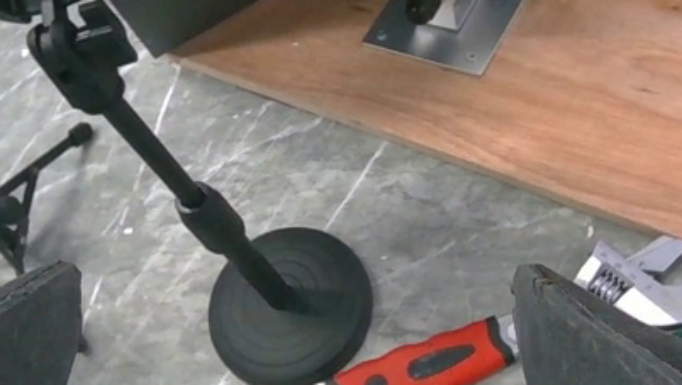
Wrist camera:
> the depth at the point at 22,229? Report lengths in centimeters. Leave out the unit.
56.3
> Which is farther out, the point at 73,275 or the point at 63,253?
point at 63,253
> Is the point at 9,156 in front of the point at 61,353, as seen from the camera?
no
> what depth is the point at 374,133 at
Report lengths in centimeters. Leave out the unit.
53.5
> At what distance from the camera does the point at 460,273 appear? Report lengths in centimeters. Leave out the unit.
46.6
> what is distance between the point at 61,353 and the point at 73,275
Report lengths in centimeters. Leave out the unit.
1.6
